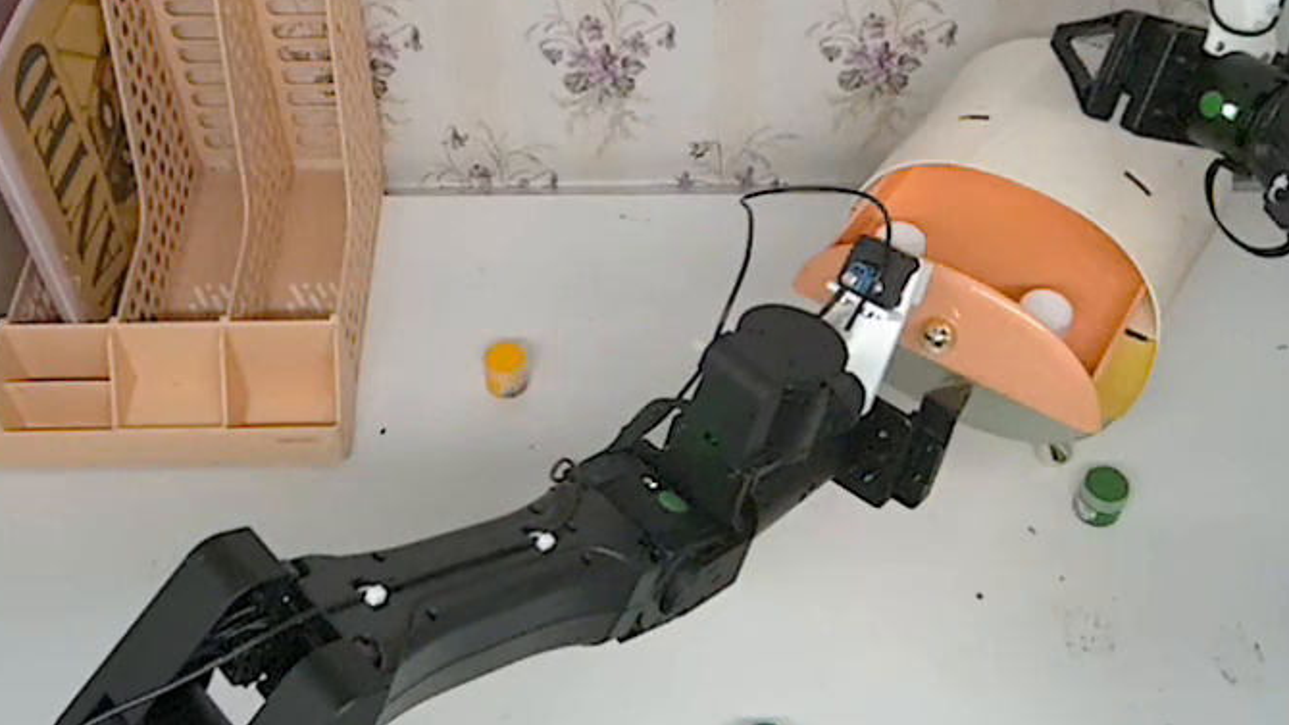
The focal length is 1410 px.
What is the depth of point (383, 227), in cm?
121.7
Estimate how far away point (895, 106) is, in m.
1.209
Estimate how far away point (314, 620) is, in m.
0.511
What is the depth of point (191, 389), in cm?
104.9
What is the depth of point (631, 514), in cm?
66.2
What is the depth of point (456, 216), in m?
1.228
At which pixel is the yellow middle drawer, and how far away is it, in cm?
(1132, 364), 91.3 cm
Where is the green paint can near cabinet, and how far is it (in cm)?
(1097, 502), 100.2 cm
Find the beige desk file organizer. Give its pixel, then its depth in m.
(231, 337), 1.018 m
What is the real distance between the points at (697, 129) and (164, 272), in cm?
46.3
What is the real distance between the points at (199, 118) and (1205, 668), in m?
0.891
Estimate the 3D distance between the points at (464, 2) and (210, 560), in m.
0.709
